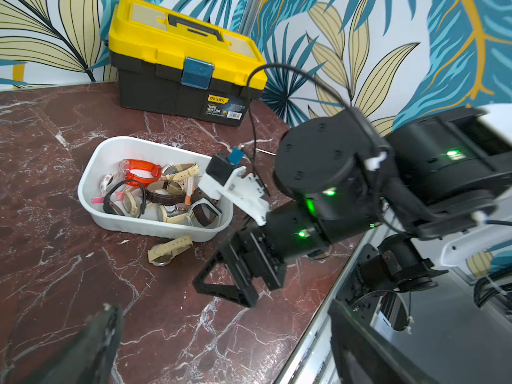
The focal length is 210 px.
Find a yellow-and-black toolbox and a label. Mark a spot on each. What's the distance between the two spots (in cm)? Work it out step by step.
Yellow-and-black toolbox: pixel (184, 63), depth ≈ 46.6 cm
Label: pixel (224, 107), depth ≈ 58.7 cm
Difference across the image ≈ 9.9 cm
Depth difference = 58.7 - 46.6 = 12.1 cm
Distance = sqrt(difference across the image^2 + depth difference^2) = sqrt(9.9^2 + 12.1^2) = 15.6 cm
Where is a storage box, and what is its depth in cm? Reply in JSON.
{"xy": [117, 148], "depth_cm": 39.8}
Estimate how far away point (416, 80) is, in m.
0.535
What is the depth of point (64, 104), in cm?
47.9
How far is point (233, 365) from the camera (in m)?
0.313
